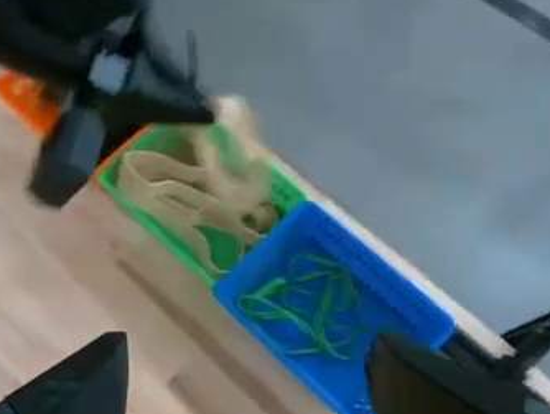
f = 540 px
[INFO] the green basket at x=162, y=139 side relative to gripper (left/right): left
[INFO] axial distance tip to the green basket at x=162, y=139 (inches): 16.0
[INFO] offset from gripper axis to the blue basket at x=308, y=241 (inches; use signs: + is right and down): 3.3, 3.8
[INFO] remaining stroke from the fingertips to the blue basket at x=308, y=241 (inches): 14.2
